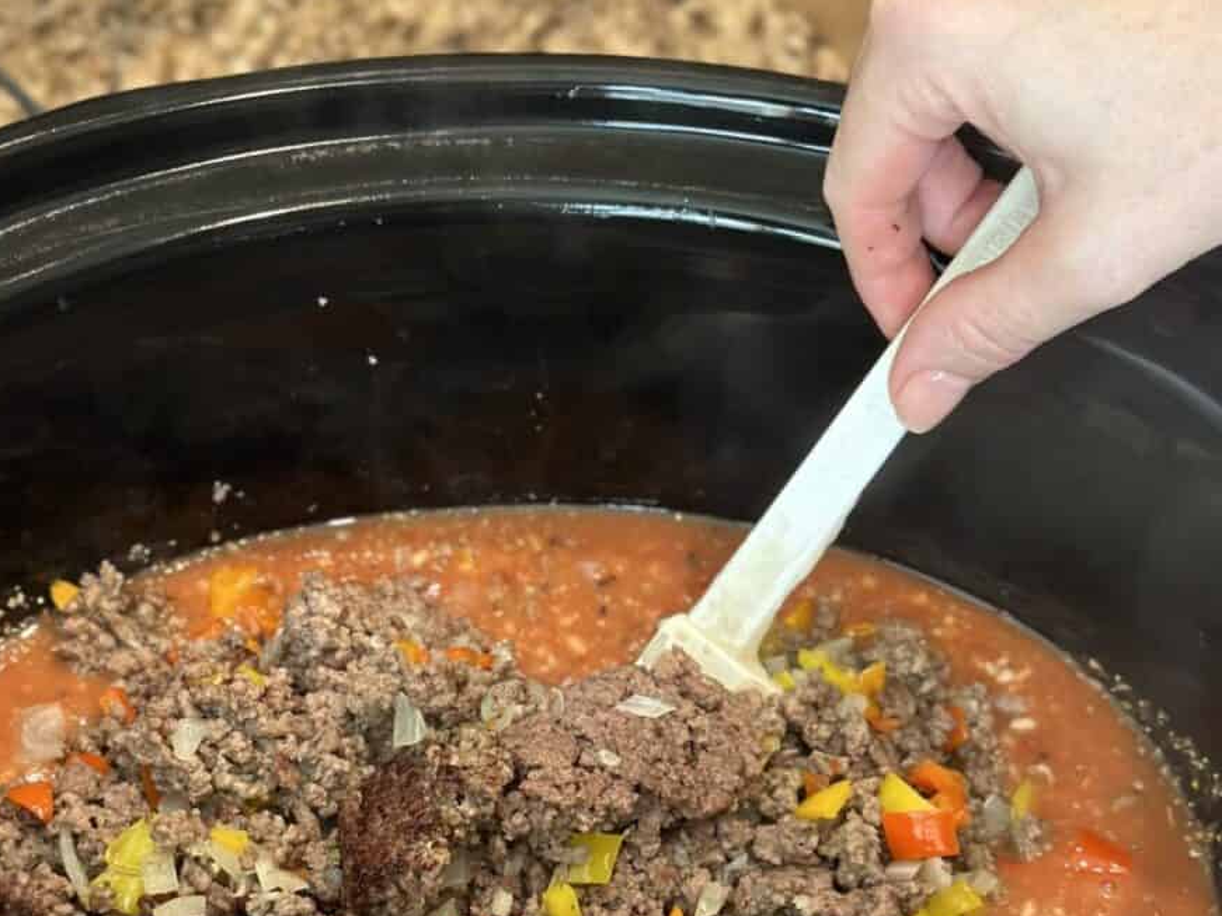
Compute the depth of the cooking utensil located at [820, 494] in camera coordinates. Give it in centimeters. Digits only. 54.2
